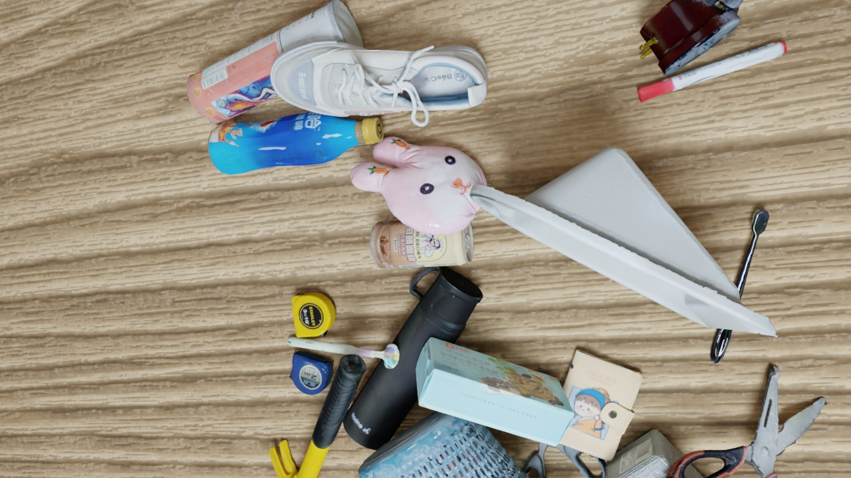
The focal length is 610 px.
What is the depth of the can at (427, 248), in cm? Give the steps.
Edges: (370, 244), (473, 244)
True size across the view ≈ 12.4 cm
Size in pixels = 473 - 370 = 103 px
Depth = focal length × true size / size in pixels = 610 × 12.4 / 103 = 73.4 cm
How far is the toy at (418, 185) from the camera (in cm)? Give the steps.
Edges: (375, 144), (473, 219)
True size across the view ≈ 14.3 cm
Size in pixels = √((473 - 375)² + (219 - 144)²) = 123 px
Depth = focal length × true size / size in pixels = 610 × 14.3 / 123 = 70.9 cm
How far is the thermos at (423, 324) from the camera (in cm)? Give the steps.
Edges: (458, 272), (358, 444)
True size across the view ≈ 25.0 cm
Size in pixels = √((458 - 358)² + (444 - 272)²) = 199 px
Depth = focal length × true size / size in pixels = 610 × 25.0 / 199 = 76.6 cm
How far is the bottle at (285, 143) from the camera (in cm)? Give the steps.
Edges: (208, 151), (382, 130)
True size across the view ≈ 21.7 cm
Size in pixels = √((382 - 208)² + (151 - 130)²) = 175 px
Depth = focal length × true size / size in pixels = 610 × 21.7 / 175 = 75.6 cm
